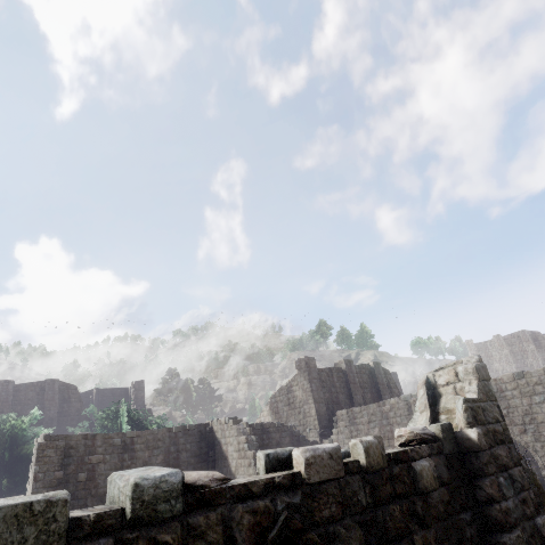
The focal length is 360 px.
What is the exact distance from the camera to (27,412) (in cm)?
3537

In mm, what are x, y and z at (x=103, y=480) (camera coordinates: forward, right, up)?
(18609, -9362, -11570)

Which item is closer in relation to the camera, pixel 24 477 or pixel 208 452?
pixel 208 452

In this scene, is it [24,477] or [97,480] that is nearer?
[97,480]

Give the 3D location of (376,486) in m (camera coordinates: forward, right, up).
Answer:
(4.54, 1.31, -2.74)

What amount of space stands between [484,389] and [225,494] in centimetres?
542

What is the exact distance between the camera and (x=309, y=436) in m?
29.1

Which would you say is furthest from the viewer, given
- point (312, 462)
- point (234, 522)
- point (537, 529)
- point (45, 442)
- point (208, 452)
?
point (208, 452)

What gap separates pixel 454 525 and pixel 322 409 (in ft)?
85.7

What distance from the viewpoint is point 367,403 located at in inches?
1351

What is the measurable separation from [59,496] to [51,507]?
0.08 meters

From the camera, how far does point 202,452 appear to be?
2263 cm

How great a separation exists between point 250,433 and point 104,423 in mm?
18597

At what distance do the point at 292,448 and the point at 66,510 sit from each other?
280cm

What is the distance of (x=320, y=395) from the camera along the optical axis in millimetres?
30607

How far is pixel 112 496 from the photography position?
10.2ft

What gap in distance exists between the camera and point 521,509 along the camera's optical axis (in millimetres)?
5740

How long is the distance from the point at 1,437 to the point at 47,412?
9.21 meters

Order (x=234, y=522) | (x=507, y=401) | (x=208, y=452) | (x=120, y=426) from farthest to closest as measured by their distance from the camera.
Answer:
1. (x=120, y=426)
2. (x=208, y=452)
3. (x=507, y=401)
4. (x=234, y=522)

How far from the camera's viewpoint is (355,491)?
14.0 ft

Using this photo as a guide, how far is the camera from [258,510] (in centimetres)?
345

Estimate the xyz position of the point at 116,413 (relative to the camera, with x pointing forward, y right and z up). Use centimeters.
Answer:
(3263, -1483, -1354)

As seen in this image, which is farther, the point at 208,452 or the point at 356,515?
the point at 208,452
